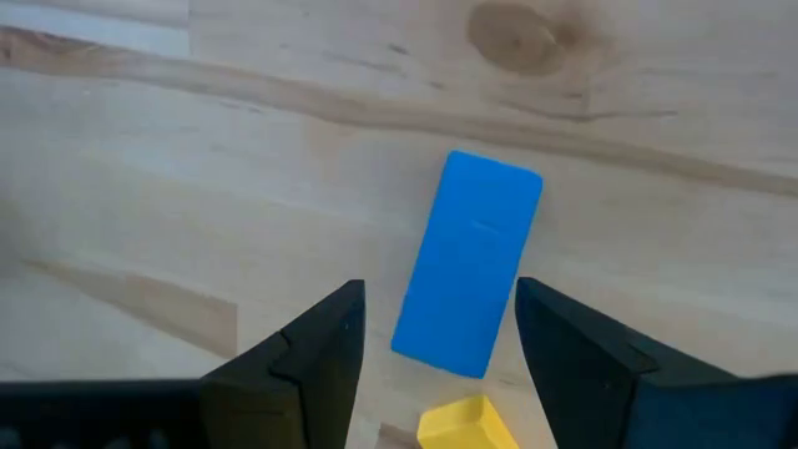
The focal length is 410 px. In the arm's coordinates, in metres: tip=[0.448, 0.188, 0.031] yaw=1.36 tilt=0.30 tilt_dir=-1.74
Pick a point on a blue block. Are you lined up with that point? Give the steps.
Blue block: at (489, 191)
Where the gripper would land: (455, 270)
Offset right in the image ≈ 0.007 m
Offset up in the image ≈ 0.022 m
Image right, in the arm's axes = (cos(yaw), sin(yaw)) = (cos(1.36), sin(1.36)) = (0.209, 0.978)
Image up, in the arm's axes = (-sin(yaw), cos(yaw)) = (-0.978, 0.209)
Move = offset right * image right + offset up * image up = 0.007 * (0.209, 0.978) + 0.022 * (-0.978, 0.209) = (-0.020, 0.011) m
Goal = tip + move = (0.448, 0.188) + (-0.020, 0.011) = (0.428, 0.199) m
Length of the move = sqrt((-0.020)^2 + 0.011^2) = 0.023 m
Lined up (within 0.02 m)? 0.023 >= 0.02, so no
